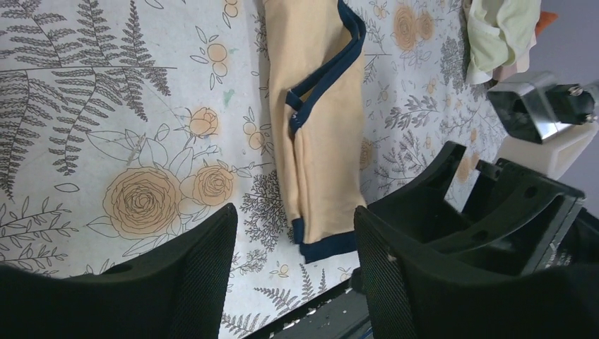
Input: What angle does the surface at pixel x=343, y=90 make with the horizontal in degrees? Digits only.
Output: 1
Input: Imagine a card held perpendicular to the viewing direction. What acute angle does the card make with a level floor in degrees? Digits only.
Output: 39
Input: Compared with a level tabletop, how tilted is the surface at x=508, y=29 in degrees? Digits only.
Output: 18
